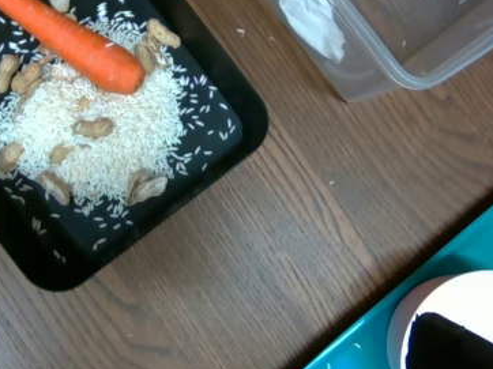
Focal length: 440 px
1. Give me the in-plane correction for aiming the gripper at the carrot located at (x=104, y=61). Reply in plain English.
2.4 inches left and 0.4 inches up, roughly.
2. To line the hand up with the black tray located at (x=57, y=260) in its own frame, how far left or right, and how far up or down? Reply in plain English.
Move the gripper 3.9 inches left and 4.6 inches down.
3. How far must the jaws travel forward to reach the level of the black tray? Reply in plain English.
Looks like 7.0 inches.
